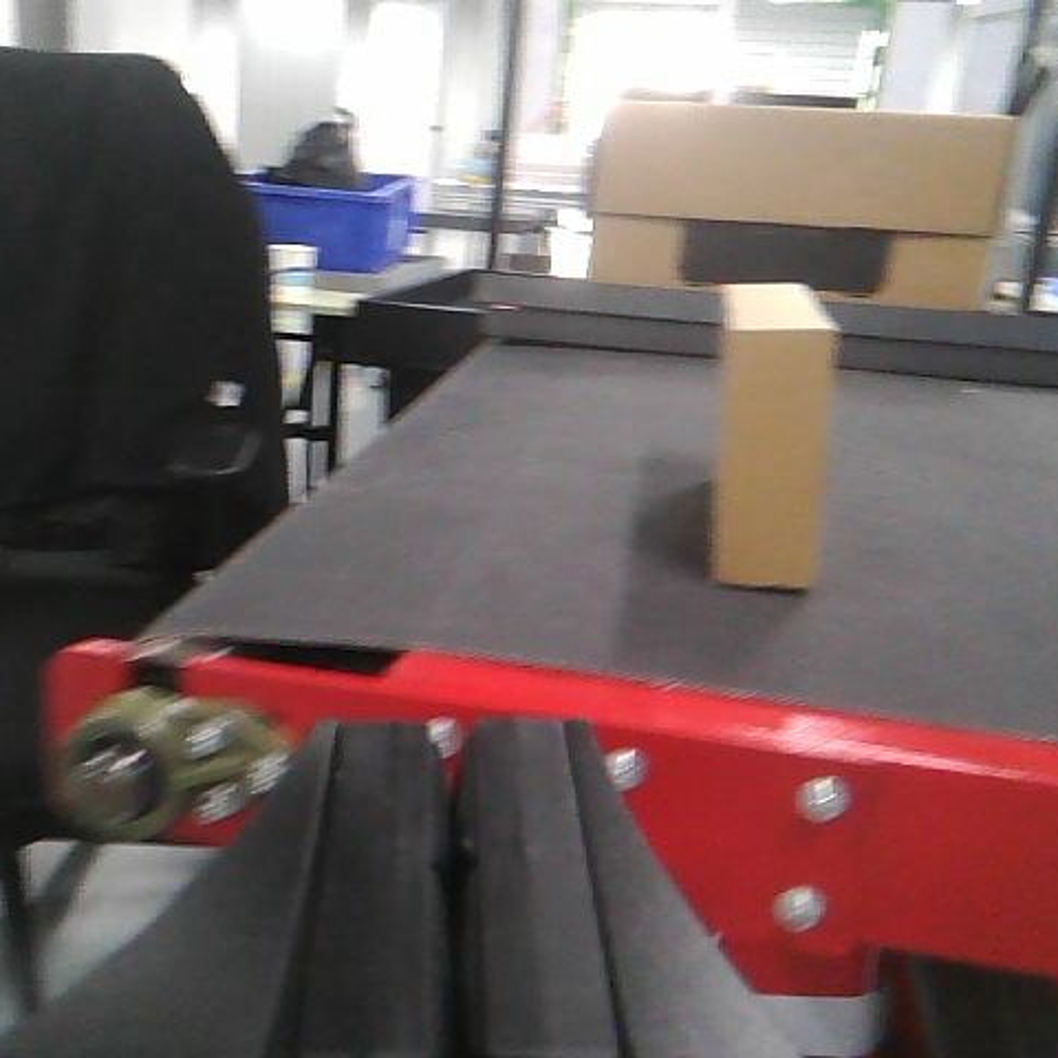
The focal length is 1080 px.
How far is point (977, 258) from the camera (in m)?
1.36
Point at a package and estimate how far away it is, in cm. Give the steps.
Pixel: (856, 203)
Edges: (594, 183), (999, 214)
Size in the image = √((999 − 594)² + (214 − 183)²) = 406 px
True size ≈ 50.0 cm
Distance from the camera = focal length × true size / size in the image = 1080 × 50.0 / 406 = 133.0 cm
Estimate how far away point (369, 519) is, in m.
0.68
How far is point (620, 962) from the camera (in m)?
0.07
